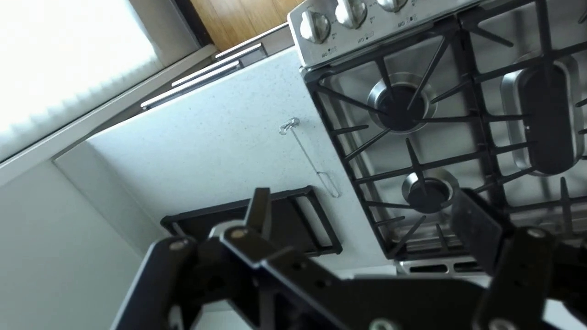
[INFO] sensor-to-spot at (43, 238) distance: 83 cm
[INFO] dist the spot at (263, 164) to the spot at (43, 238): 57 cm
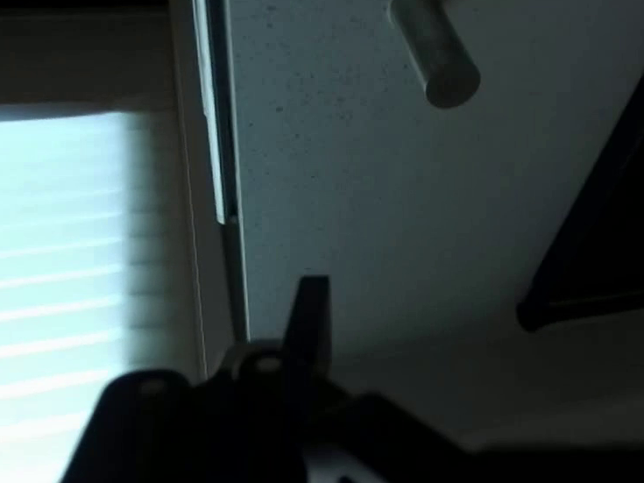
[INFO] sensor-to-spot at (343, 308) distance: 65 cm
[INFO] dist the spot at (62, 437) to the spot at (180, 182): 41 cm
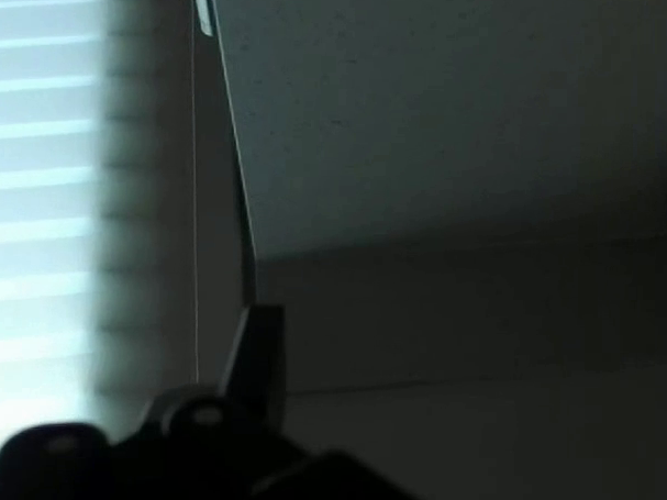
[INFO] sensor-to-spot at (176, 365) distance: 68 cm
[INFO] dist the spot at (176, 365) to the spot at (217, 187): 15 cm
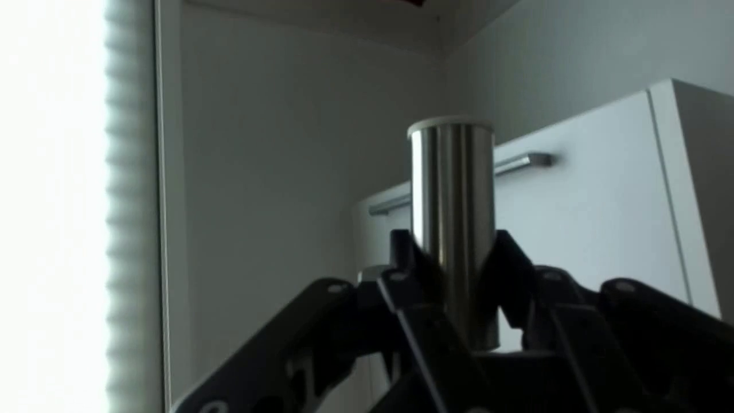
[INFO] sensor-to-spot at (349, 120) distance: 98 cm
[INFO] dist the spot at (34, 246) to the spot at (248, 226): 36 cm
